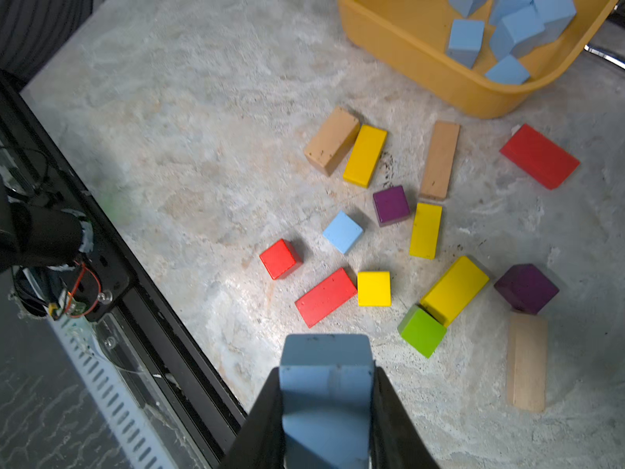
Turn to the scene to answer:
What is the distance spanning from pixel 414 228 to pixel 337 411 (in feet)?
0.71

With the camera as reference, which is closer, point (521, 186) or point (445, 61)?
point (445, 61)

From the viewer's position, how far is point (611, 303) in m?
0.24

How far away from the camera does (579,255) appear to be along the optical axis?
0.25 metres

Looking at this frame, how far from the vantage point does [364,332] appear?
275 mm

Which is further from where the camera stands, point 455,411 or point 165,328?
point 165,328

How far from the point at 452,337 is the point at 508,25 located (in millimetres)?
296

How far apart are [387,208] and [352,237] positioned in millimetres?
43

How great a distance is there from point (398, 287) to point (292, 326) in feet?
0.40

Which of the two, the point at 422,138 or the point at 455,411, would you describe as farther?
the point at 422,138

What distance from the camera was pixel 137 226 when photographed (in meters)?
0.35

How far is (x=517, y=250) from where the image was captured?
0.845 ft

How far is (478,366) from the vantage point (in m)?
0.25

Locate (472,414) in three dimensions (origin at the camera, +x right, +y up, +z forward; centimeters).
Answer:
(15.3, -16.0, 24.6)

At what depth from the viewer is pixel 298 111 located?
1.056 ft

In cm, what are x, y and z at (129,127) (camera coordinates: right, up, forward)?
(-24.9, 13.6, 36.8)

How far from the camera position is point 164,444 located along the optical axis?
0.29m

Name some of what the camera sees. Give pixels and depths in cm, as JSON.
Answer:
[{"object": "blue block", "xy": [327, 402], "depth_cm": 8.1}]
